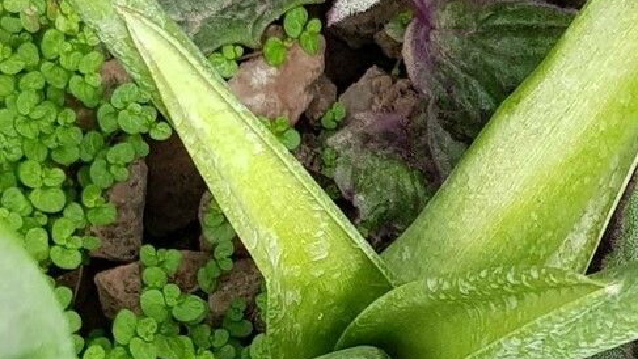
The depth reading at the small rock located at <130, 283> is 39 centimetres.
